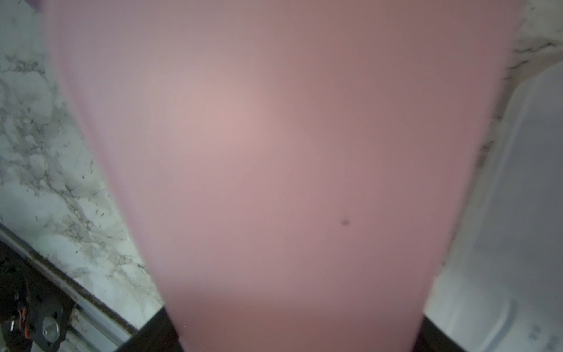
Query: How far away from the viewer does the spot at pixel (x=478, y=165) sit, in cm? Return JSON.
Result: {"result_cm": 14.1}
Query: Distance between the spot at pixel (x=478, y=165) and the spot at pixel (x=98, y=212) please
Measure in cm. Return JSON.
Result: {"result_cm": 38.5}
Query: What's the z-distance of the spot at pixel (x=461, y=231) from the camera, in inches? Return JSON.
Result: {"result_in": 5.6}
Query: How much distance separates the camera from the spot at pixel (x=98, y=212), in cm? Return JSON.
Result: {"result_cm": 24.2}
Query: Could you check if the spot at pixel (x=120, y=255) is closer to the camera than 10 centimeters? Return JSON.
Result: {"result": false}
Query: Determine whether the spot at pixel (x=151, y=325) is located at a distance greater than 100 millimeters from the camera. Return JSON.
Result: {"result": false}
